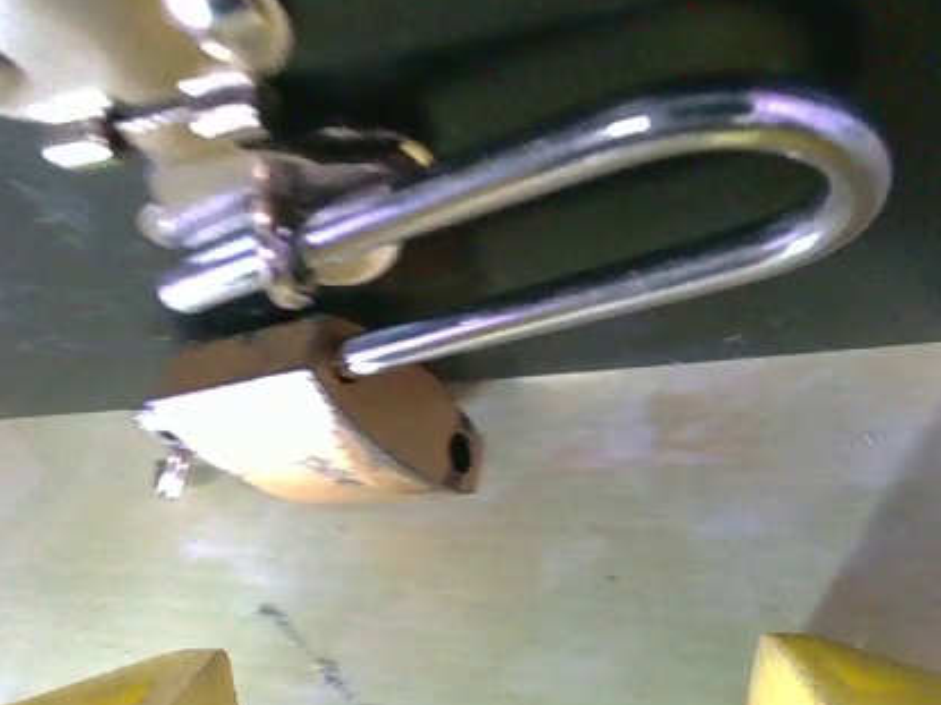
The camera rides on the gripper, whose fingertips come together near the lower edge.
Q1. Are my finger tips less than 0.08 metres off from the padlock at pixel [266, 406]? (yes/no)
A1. Yes

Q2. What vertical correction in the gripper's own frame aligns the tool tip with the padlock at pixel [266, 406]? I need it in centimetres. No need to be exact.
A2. Move the gripper 3 centimetres up.

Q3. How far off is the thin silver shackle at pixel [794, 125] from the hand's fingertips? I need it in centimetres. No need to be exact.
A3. 7 centimetres, roughly.

